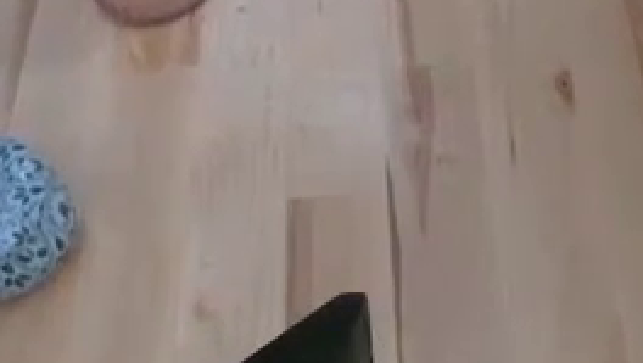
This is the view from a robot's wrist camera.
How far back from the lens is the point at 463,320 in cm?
30.6
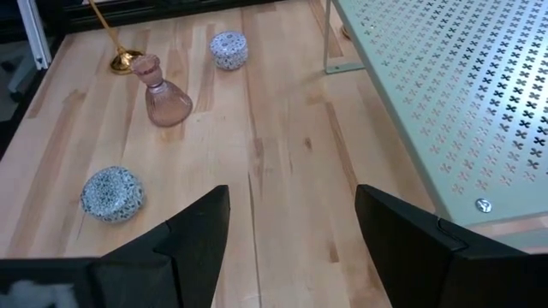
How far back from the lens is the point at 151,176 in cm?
36.8
